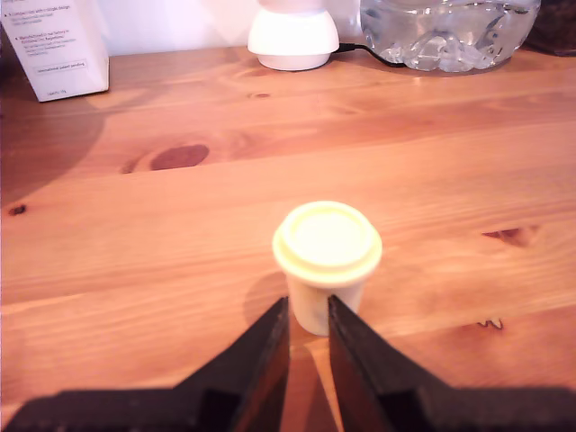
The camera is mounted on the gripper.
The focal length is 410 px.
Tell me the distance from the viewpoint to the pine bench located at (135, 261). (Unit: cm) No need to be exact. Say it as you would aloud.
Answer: twenty centimetres
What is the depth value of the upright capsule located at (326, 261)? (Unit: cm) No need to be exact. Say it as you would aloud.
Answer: twelve centimetres
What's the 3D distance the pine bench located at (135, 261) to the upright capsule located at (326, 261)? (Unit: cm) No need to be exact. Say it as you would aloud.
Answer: eleven centimetres
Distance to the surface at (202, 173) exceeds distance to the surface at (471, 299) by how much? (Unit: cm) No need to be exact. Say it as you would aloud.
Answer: nine centimetres
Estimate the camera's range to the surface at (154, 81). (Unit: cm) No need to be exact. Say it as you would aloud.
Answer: forty-one centimetres
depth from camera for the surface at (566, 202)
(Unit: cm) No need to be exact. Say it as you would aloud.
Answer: twenty-two centimetres
